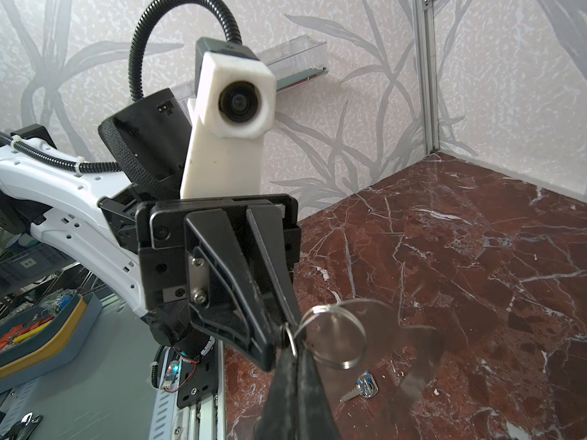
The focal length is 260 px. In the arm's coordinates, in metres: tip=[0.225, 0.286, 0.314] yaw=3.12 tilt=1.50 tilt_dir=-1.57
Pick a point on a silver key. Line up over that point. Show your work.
Silver key: pixel (367, 388)
Spot straight below the gripper: below the picture
Gap right in the picture ≈ 0.010 m
Gap up in the picture ≈ 0.129 m
Picture right, in the arm's axes = (cos(yaw), sin(yaw)) = (cos(3.12), sin(3.12)) = (-1.000, 0.022)
Picture up, in the arm's axes = (-sin(yaw), cos(yaw)) = (-0.022, -1.000)
Move = gap right * picture right + gap up * picture up = 0.010 * (-1.000, 0.022) + 0.129 * (-0.022, -1.000) = (-0.013, -0.129) m
Goal = tip + move = (0.225, 0.286) + (-0.013, -0.129) = (0.212, 0.157) m
Length of the move = sqrt((-0.013)^2 + (-0.129)^2) = 0.130 m
Lined up to begin with (within 0.02 m)? 0.130 >= 0.02, so no
